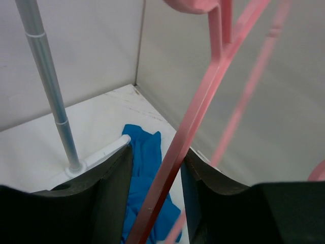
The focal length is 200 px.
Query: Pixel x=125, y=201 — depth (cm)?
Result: The distance between the lens and pixel x=125, y=201 is 11.5 cm.
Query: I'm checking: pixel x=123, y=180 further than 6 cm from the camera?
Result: Yes.
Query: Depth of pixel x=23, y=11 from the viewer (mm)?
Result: Pixel x=23, y=11 is at a depth of 211 mm.
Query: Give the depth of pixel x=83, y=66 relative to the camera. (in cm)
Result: Relative to the camera, pixel x=83, y=66 sits at a depth of 65.2 cm.
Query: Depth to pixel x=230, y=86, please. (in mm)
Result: The depth of pixel x=230, y=86 is 530 mm.
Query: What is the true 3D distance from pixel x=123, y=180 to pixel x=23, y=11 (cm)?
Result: Between pixel x=123, y=180 and pixel x=23, y=11, the distance is 22.2 cm.
